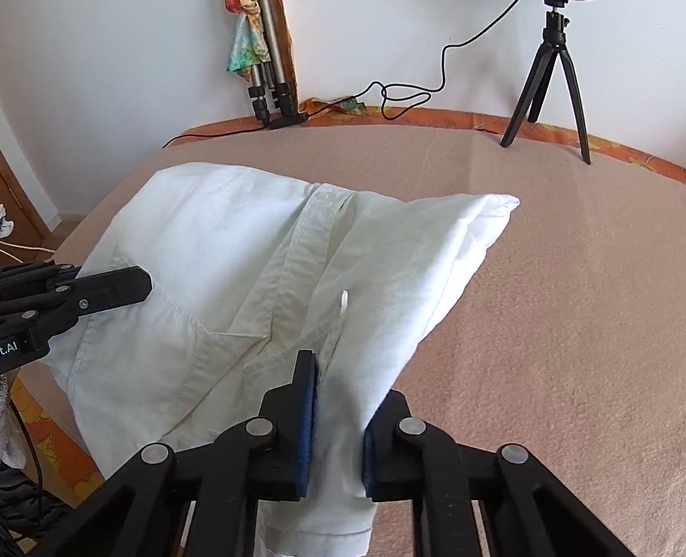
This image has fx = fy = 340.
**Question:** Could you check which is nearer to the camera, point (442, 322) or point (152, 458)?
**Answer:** point (152, 458)

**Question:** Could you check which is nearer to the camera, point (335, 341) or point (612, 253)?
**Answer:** point (335, 341)

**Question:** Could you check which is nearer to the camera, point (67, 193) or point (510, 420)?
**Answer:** point (510, 420)

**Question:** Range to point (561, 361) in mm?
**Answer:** 193

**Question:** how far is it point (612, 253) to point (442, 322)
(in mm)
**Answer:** 196

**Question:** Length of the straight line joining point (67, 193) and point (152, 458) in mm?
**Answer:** 1608

